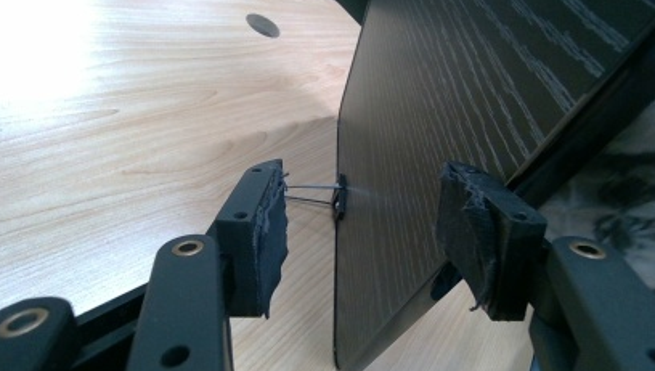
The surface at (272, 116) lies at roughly 37.3 centimetres from the camera.
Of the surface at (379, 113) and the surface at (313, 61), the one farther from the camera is the surface at (313, 61).
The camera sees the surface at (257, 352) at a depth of 22.9 centimetres.
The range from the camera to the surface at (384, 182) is 21.7 centimetres.
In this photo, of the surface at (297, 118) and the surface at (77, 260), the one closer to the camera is the surface at (77, 260).
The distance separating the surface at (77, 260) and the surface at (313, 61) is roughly 37.7 centimetres.
